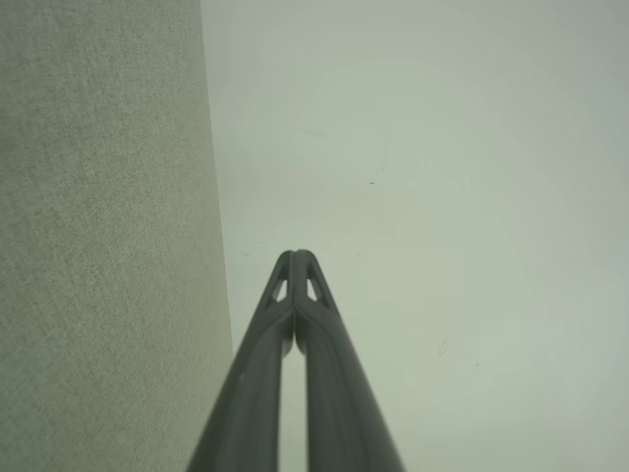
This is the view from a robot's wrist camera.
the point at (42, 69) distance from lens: 11 cm.
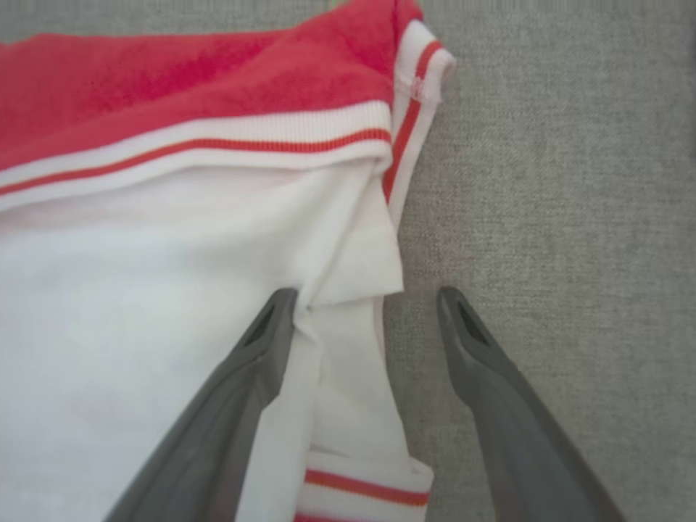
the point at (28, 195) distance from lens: 9 cm.
